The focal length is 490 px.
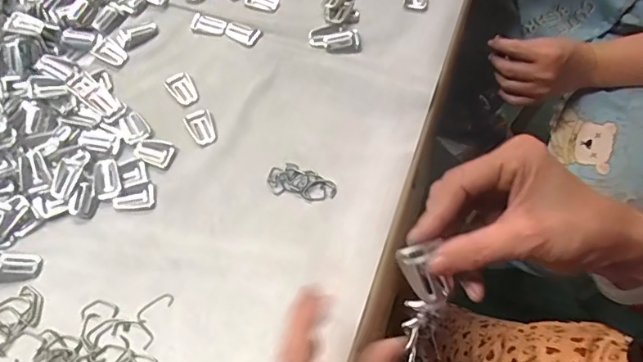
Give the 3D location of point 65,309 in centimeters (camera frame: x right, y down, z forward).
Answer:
(-22.5, 11.3, 43.3)

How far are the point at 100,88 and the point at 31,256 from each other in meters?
0.19

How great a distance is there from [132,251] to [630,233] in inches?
15.47

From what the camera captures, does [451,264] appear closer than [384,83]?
Yes

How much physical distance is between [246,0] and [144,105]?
18.0 centimetres

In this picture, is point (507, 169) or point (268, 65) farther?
point (268, 65)

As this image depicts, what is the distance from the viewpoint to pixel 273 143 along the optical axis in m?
0.51

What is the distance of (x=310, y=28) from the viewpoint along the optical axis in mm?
571

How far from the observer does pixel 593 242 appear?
0.839 feet

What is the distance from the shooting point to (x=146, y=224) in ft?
1.53

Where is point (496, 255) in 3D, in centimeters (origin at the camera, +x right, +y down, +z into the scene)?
(9.2, 3.9, 25.8)

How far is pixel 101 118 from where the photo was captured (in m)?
0.51

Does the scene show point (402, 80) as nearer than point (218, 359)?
No

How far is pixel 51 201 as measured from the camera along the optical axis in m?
0.47

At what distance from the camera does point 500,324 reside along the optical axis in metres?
0.62

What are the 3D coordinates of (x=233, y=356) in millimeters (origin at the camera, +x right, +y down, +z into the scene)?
(-75, 150, 421)

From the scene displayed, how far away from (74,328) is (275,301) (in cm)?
17.3

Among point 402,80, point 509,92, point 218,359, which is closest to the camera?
point 218,359

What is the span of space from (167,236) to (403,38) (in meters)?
0.34

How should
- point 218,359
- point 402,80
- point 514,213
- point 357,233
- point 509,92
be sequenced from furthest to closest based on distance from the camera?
point 509,92
point 402,80
point 357,233
point 218,359
point 514,213

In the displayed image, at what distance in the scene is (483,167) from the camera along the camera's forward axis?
263mm

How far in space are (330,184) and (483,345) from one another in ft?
0.96

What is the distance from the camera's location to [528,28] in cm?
73.3
